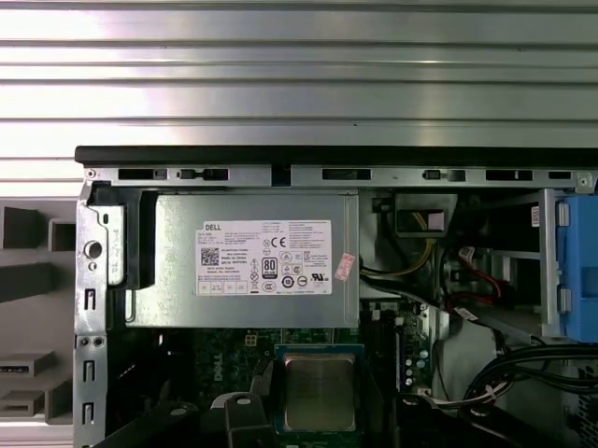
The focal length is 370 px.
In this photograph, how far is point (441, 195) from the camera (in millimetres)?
216

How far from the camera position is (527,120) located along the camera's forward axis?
1.244 ft

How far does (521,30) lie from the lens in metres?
0.380

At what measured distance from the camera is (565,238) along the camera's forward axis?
0.209 meters

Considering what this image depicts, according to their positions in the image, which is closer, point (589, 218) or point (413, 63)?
point (589, 218)

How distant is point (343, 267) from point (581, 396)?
321 millimetres

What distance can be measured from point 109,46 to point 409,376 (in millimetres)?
441

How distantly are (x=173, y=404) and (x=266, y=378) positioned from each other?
0.126ft

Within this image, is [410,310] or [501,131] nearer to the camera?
[410,310]

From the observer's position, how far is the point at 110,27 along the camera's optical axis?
1.230ft

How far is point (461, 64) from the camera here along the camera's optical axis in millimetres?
379

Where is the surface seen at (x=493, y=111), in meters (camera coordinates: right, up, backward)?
(0.202, 0.122, -0.379)

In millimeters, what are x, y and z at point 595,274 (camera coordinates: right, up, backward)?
(166, -26, -204)

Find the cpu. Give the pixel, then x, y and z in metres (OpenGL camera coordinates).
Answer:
(320,390), at (0.009, -0.066, -0.151)

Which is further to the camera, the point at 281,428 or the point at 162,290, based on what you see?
the point at 162,290

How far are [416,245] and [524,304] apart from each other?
118 mm

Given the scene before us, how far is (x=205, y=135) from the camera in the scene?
37.3 cm

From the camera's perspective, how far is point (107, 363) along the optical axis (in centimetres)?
19.8
